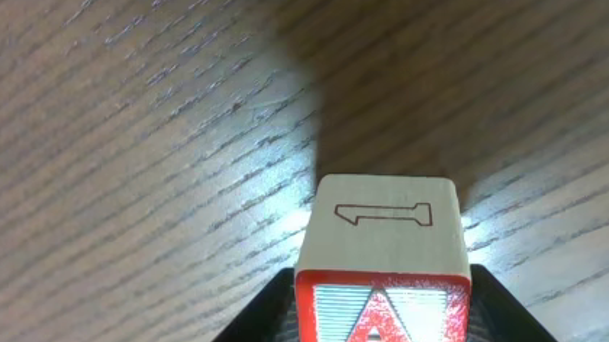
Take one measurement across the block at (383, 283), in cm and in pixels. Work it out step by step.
Physical span ≈ 2.9 cm
Edge pixels: (296, 283), (470, 283)
Span in the image = 470 - 296 = 174 px
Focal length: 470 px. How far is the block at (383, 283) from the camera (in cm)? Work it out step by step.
Depth = focal length · physical span / span in the image = 470 · 2.9 / 174 = 7.8 cm
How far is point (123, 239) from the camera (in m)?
0.113
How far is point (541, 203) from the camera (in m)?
0.104
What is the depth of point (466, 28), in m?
0.087
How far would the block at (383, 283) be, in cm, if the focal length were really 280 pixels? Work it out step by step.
Depth = focal length · physical span / span in the image = 280 · 2.9 / 174 = 4.7 cm
